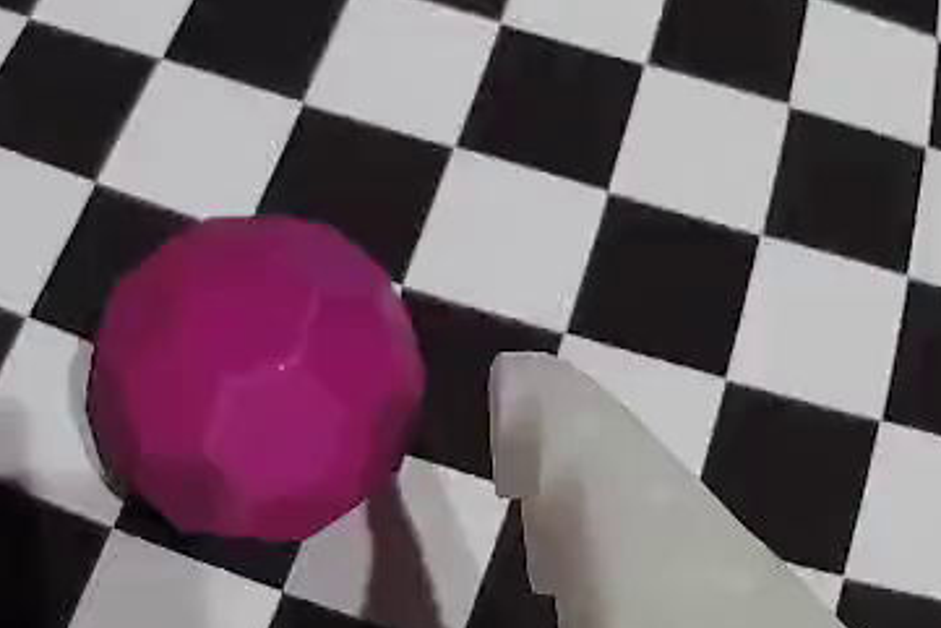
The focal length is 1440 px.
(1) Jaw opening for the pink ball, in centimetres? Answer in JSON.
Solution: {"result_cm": 3.3}
